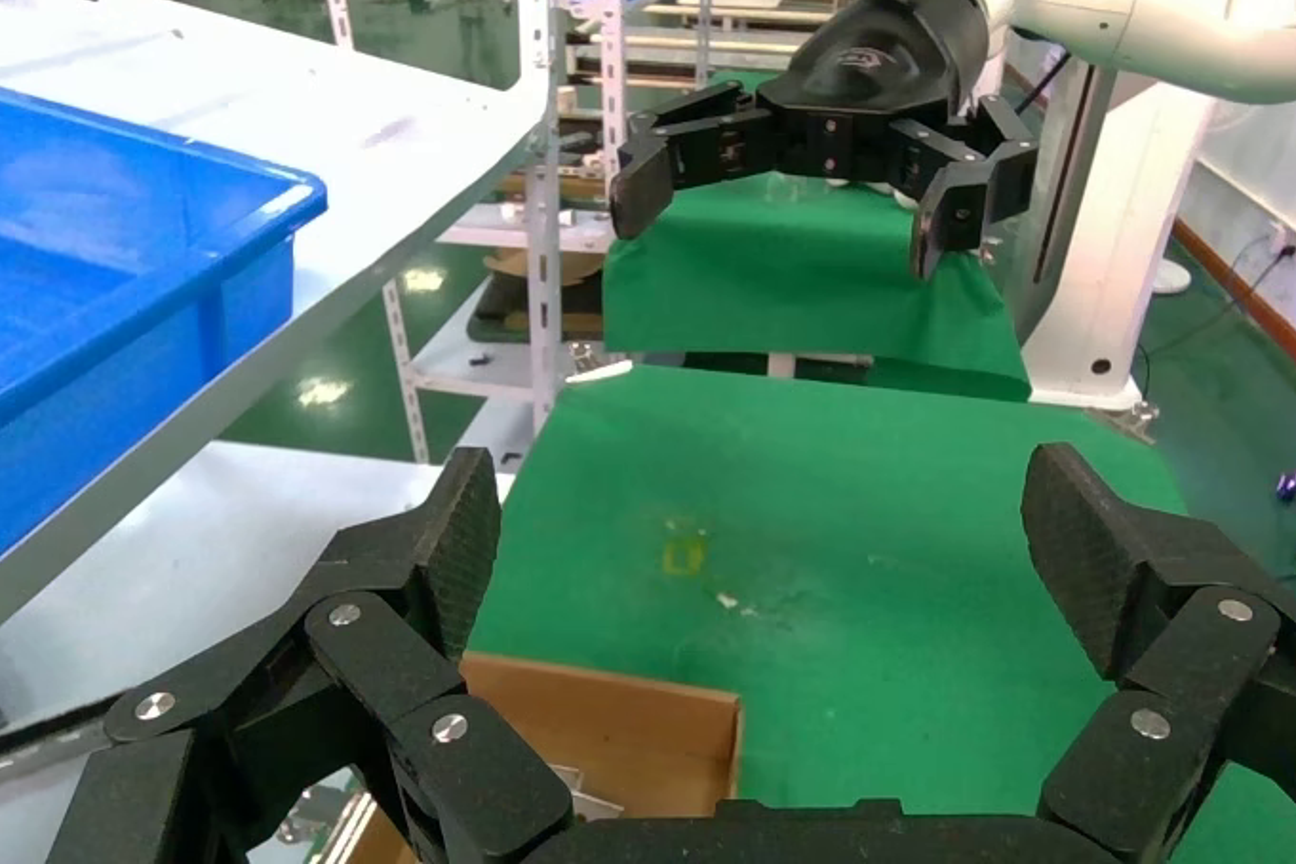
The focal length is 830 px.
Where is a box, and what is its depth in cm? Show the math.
Pixel: (648, 731)
Edges: (588, 793), (607, 674)
Apparent size = √((607 − 588)² + (793 − 674)²) = 121 px
Actual size ≈ 7.0 cm
Distance = focal length × actual size ÷ apparent size = 830 × 7.0 ÷ 121 = 48.0 cm
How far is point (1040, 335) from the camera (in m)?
1.92
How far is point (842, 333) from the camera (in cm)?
138.1
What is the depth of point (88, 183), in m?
0.37
